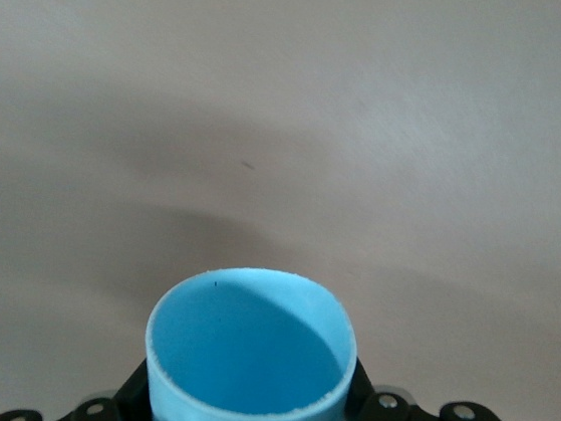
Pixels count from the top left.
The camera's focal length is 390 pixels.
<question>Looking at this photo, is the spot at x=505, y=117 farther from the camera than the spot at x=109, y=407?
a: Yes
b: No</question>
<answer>a</answer>
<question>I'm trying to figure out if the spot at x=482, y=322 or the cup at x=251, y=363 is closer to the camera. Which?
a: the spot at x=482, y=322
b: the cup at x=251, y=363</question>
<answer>b</answer>
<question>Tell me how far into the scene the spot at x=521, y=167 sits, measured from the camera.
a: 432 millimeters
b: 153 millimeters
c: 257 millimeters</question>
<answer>c</answer>
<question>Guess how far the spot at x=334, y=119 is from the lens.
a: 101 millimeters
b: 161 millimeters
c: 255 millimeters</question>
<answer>c</answer>
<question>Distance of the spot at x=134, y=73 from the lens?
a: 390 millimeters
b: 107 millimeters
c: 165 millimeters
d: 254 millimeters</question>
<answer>d</answer>
